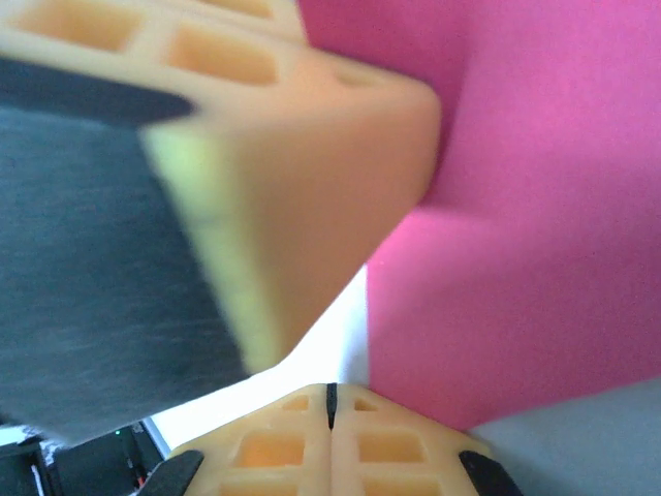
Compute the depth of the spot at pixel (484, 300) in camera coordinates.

0.062 metres

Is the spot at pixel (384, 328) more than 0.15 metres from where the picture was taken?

nope

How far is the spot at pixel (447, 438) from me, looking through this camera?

0.066 metres

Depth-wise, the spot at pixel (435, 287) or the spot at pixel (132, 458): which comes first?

the spot at pixel (435, 287)

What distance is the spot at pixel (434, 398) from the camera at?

0.075 metres

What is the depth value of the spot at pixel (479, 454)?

0.062 metres

